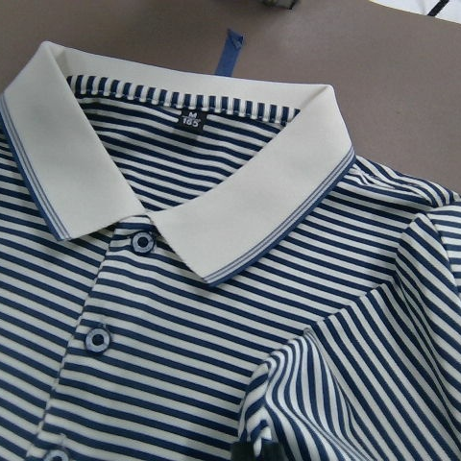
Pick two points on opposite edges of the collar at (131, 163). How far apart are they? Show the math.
Physical size: about 16.1 cm
Opposite edges: (11, 145), (326, 193)
Size in pixels = sqrt((326 - 11)^2 + (193 - 145)^2) = 319 px
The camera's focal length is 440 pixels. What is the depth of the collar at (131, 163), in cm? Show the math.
Depth = focal length * physical size / size in pixels = 440 * 16.1 / 319 = 22.2 cm
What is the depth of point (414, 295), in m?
0.201
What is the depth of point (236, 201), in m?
0.226
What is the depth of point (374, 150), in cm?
25.1
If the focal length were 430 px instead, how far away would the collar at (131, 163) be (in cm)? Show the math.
Depth = focal length * physical size / size in pixels = 430 * 16.1 / 319 = 21.7 cm
